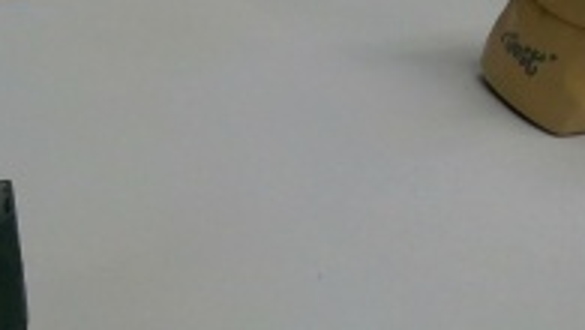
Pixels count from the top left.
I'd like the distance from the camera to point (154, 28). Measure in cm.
Close to 36.4 cm.
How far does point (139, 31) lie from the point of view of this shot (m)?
I'd estimate 0.359 m.
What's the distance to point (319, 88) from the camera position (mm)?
I'd say 342 mm.
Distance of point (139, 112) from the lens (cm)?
Approximately 29.5 cm.
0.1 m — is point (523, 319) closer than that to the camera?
No.
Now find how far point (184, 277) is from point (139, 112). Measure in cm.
Looks like 10.2 cm.
